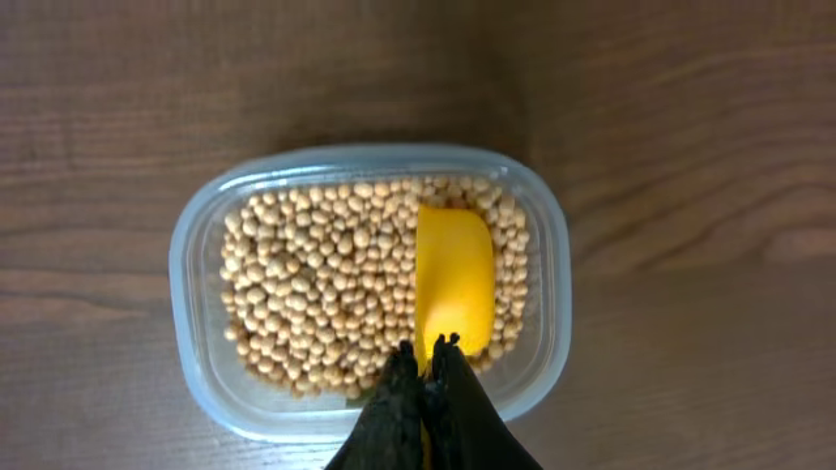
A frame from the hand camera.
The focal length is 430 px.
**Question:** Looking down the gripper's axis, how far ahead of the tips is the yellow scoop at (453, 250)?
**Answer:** Around 8.0 centimetres to go.

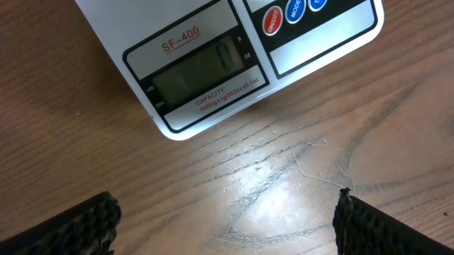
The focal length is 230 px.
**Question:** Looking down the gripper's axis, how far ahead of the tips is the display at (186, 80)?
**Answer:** Around 6.3 centimetres to go.

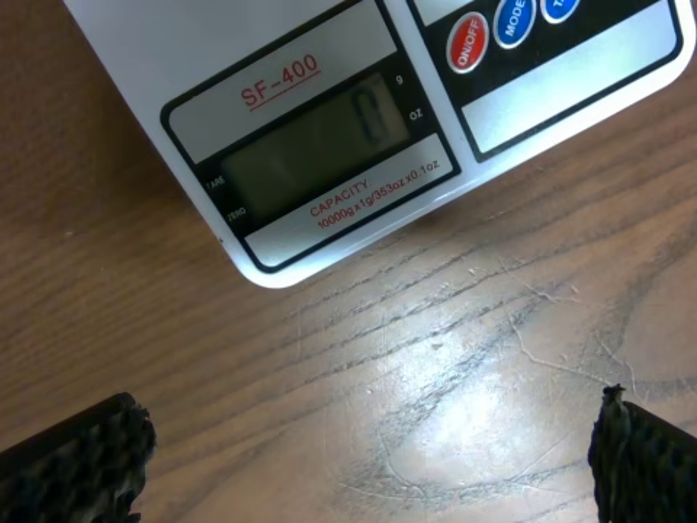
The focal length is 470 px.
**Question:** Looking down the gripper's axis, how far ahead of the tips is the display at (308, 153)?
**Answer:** Around 6.4 centimetres to go.

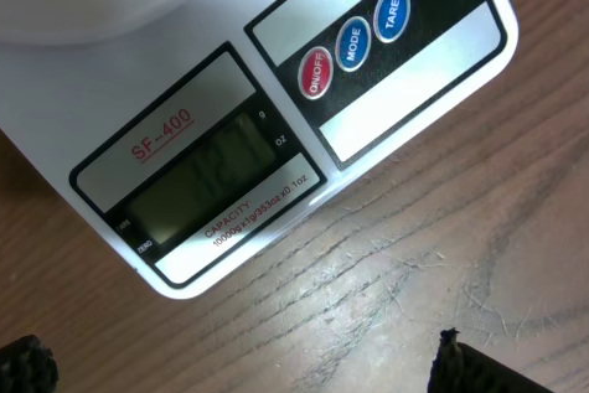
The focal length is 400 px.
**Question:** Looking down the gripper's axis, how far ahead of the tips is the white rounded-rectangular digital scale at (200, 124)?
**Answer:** Around 6.0 centimetres to go.

